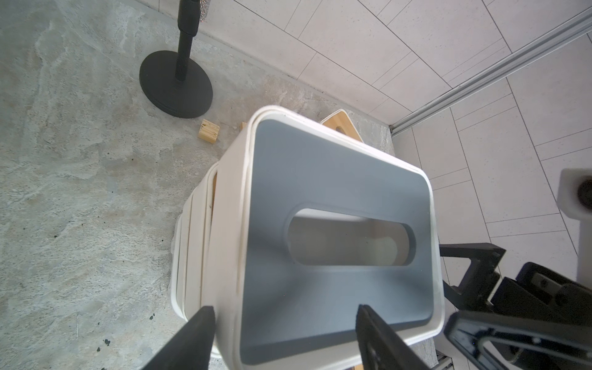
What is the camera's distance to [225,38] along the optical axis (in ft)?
1.452

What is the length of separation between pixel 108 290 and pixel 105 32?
35.6 cm

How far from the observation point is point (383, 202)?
0.148 metres

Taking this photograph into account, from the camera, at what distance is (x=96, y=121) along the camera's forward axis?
28.7cm

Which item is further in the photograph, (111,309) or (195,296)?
(111,309)

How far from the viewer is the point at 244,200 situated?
0.095 meters

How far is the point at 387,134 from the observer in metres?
0.747

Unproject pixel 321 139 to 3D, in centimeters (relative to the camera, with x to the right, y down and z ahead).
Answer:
(2.0, -3.1, 12.5)

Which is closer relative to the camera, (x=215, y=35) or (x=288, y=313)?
(x=288, y=313)

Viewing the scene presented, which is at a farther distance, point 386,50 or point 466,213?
point 466,213

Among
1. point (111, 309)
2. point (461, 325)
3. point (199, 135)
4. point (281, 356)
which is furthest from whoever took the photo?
point (199, 135)

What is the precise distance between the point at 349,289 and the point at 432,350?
0.688 metres

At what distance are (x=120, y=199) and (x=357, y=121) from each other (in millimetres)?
628

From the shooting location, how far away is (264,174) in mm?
103

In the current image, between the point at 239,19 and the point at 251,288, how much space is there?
1.667ft

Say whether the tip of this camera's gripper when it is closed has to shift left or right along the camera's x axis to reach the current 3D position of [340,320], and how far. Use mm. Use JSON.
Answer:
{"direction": "right", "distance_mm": 29}

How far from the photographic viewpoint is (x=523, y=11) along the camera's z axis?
442 millimetres

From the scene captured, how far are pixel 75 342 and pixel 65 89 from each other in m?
0.296

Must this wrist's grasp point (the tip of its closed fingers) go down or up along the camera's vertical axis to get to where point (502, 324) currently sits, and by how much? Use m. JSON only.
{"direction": "down", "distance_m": 0.023}

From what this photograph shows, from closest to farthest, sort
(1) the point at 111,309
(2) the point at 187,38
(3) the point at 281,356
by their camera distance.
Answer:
(3) the point at 281,356, (1) the point at 111,309, (2) the point at 187,38

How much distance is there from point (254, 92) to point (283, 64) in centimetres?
14.3

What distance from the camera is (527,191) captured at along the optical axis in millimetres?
519

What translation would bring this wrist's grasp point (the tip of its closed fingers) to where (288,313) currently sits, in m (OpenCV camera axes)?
(0.000, 0.003, 0.005)

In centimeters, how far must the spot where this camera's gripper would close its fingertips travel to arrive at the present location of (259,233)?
3.6

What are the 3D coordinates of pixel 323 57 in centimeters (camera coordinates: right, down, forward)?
(8.9, -32.0, 51.6)

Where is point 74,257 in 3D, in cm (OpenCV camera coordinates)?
(-25.1, 6.9, 24.3)

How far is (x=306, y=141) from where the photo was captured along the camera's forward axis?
0.119m
